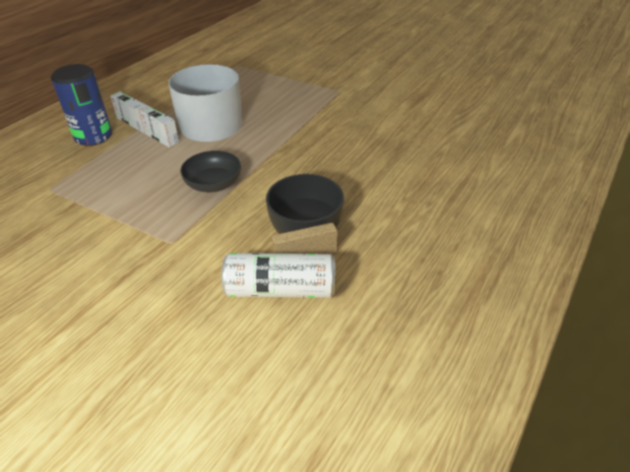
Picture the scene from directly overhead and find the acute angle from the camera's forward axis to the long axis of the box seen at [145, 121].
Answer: Roughly 49 degrees
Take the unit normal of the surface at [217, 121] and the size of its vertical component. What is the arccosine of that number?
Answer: Roughly 88 degrees
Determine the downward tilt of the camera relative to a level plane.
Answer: Roughly 43 degrees
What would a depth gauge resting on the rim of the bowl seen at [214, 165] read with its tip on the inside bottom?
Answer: Roughly 2.3 cm
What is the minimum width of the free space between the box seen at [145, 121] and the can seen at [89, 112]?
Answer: Roughly 2.9 cm
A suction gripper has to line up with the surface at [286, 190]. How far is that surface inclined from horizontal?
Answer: Roughly 83 degrees
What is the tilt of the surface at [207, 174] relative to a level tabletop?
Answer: Roughly 1 degree
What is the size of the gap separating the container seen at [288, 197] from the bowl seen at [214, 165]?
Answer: Roughly 7.1 cm
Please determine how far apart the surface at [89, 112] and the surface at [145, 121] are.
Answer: Roughly 8.9 cm
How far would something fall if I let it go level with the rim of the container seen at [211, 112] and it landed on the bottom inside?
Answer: Roughly 8.4 cm
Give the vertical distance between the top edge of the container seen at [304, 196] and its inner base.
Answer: Roughly 3.9 cm
